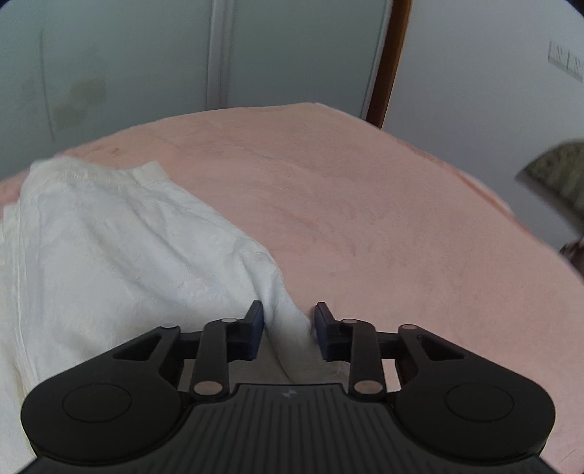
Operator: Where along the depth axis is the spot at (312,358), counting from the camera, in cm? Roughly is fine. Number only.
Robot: 13
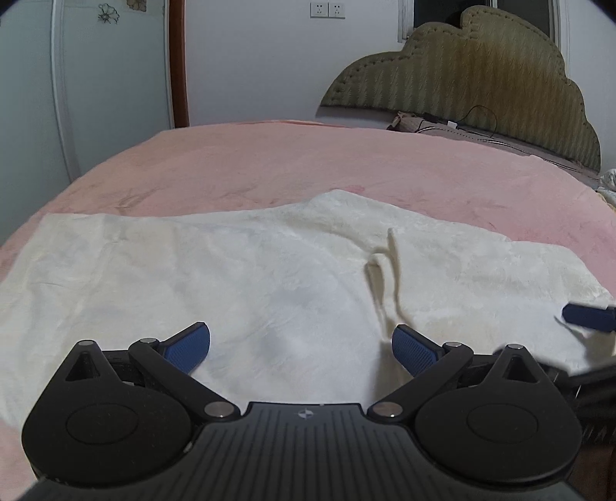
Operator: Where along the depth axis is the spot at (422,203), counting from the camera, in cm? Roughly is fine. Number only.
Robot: 35
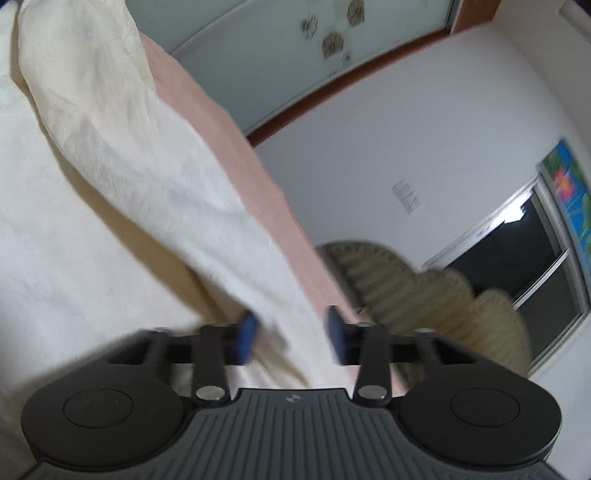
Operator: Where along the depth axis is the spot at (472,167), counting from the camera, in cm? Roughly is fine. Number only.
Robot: 135
